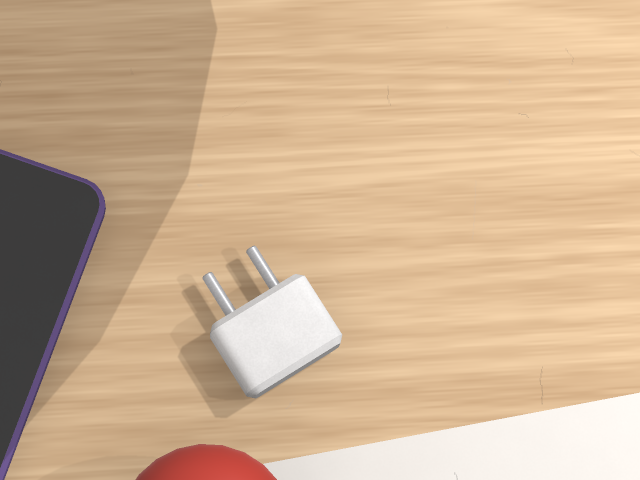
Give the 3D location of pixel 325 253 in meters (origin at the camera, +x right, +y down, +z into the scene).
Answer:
(0.002, 0.005, 0.693)

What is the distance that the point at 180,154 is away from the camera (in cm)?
69.7

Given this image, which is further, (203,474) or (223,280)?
(223,280)

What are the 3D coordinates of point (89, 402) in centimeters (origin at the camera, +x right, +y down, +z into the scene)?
(-8.5, 6.0, 67.5)

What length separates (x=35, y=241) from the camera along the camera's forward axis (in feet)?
2.23

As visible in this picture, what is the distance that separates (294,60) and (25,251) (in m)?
0.13

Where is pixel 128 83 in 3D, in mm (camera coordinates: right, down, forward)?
(-73, -60, 702)

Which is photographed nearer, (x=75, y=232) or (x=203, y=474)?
(x=203, y=474)

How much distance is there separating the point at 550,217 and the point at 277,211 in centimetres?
10.4

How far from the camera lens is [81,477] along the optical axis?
26.35 inches

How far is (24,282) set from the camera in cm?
67.5

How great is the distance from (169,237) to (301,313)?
6.1 centimetres

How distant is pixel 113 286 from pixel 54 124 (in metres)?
0.07

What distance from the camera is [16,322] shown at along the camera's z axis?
67.1 cm

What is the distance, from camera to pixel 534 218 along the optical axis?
700 millimetres

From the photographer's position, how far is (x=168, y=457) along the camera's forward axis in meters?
0.63

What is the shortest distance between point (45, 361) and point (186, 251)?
0.219 ft

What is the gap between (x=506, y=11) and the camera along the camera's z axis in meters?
0.72

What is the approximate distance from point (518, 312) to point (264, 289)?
0.315 feet

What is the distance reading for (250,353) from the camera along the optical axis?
66.5cm

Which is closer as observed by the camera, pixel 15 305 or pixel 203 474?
pixel 203 474
